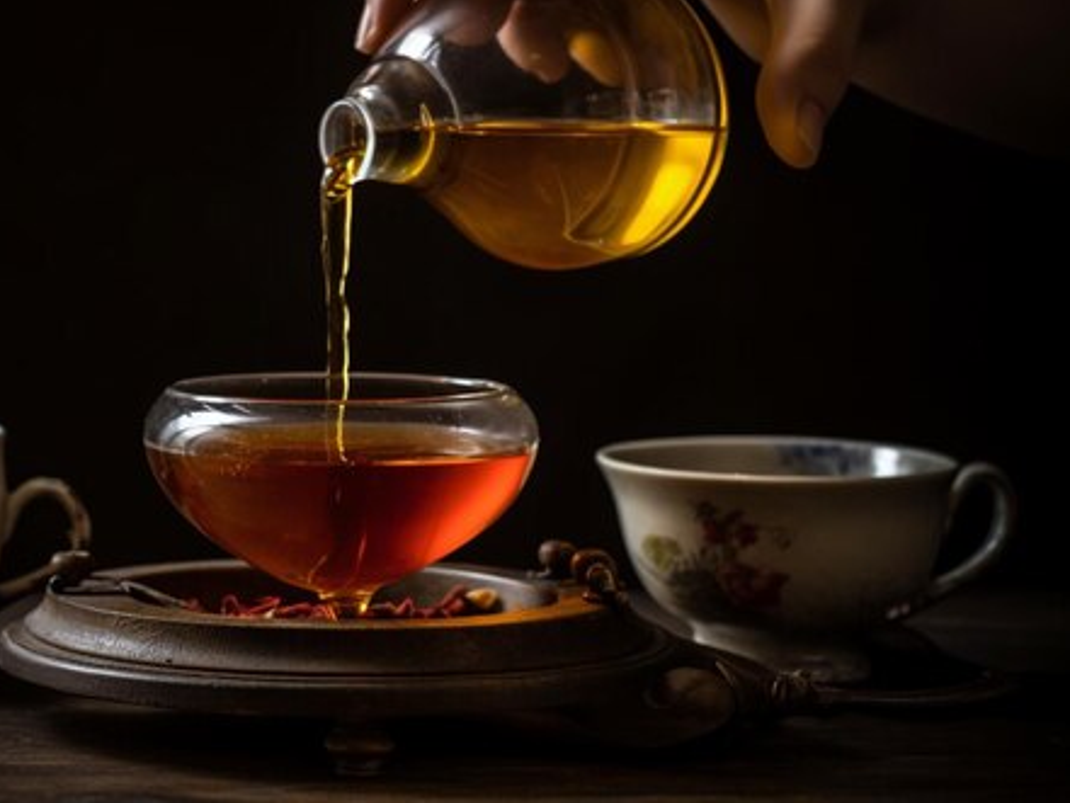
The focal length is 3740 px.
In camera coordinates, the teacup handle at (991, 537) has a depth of 40.4 in.
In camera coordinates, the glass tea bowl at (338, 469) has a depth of 35.6 in.
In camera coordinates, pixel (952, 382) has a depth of 47.2 in.
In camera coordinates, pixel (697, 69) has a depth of 36.8 in.
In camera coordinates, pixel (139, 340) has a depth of 46.9 in.
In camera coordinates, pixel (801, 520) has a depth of 39.0 in.
